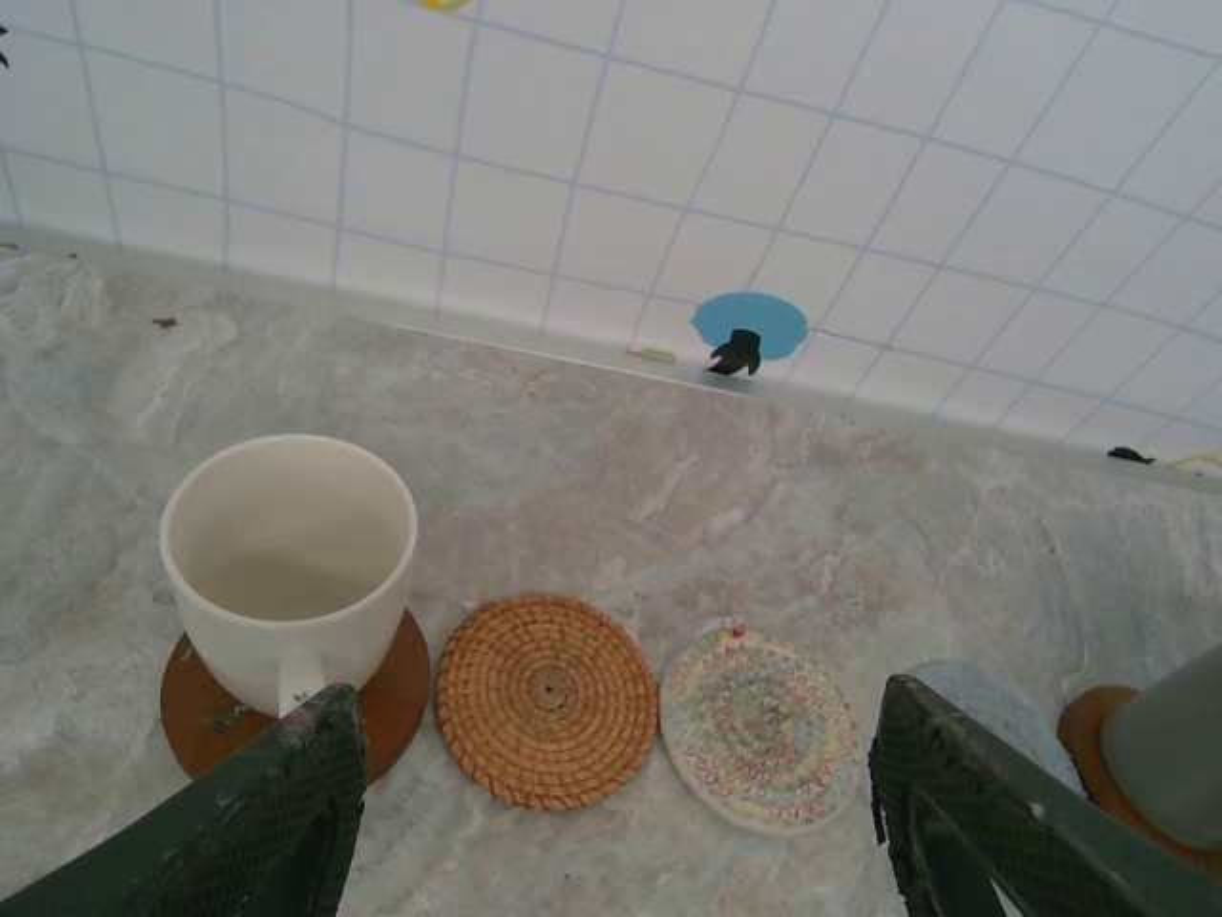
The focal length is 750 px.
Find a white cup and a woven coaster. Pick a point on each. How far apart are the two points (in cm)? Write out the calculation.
White cup: pixel (291, 530), depth: about 29.9 cm
Woven coaster: pixel (545, 686), depth: about 35.8 cm
Difference in the image plane: about 12.6 cm
Depth difference = 35.8 - 29.9 = 5.9 cm
Total distance = sqrt(difference in the image plane^2 + depth difference^2) = sqrt(12.6^2 + 5.9^2) = 13.9 cm
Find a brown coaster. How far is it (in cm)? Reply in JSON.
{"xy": [210, 725], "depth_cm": 30.0}
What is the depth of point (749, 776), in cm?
35.1
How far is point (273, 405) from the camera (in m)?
0.436
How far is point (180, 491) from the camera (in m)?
0.250
